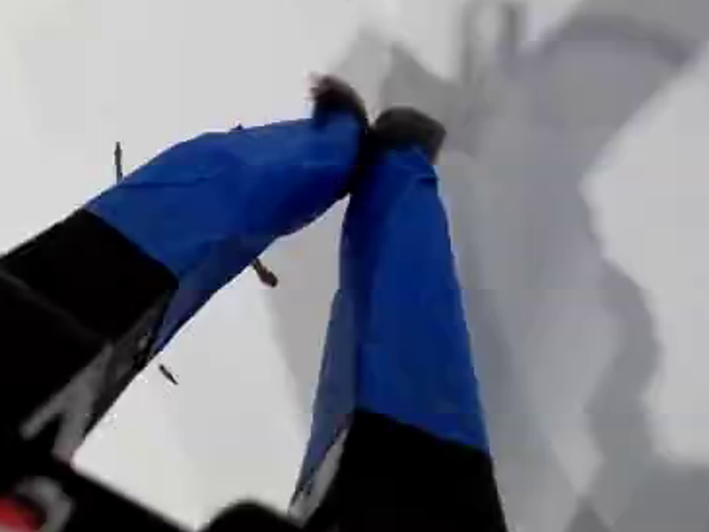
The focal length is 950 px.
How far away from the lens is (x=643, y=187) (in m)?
0.148

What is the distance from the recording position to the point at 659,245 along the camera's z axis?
0.488ft

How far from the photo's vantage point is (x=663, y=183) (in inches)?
5.76

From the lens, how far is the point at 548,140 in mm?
155

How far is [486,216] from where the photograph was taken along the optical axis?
165 millimetres
